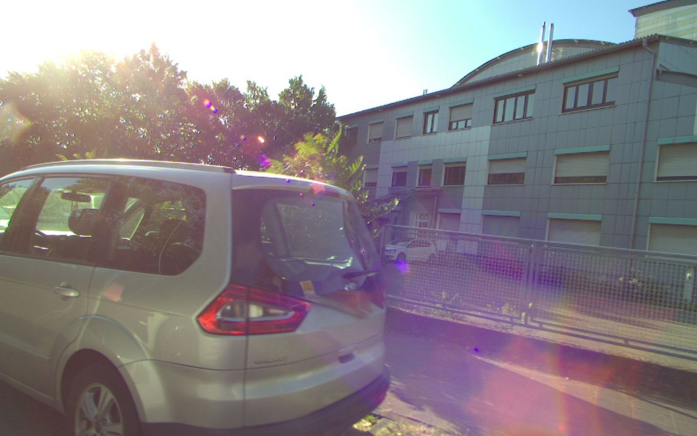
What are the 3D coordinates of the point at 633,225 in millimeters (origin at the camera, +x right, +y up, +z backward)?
(12068, -330, -19989)

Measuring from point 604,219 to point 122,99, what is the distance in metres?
29.3

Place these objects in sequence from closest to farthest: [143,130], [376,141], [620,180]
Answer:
[620,180] < [143,130] < [376,141]

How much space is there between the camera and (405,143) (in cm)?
3334

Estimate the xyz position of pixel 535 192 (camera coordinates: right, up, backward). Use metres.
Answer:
(9.59, 1.25, -24.17)

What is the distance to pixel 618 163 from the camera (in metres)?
20.9

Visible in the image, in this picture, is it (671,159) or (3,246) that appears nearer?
(3,246)

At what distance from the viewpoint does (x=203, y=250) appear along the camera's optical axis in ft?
7.09

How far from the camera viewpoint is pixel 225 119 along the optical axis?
1441 inches

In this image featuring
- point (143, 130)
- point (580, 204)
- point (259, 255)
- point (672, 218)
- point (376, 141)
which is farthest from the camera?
point (376, 141)

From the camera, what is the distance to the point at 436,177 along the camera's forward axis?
30.3 meters

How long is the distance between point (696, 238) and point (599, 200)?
13.3 feet

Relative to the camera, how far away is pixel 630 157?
20491mm

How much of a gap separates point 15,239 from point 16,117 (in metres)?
29.7

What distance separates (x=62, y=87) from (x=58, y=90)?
288 mm

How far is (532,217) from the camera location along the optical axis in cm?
2417

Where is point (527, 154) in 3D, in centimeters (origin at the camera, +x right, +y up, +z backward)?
(939, 316, -2483)

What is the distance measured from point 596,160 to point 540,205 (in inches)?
128

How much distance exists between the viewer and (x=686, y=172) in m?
18.9

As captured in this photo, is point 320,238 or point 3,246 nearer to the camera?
point 320,238

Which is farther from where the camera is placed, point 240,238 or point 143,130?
point 143,130

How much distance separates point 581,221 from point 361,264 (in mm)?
22007

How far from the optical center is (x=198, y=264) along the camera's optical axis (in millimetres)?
2136
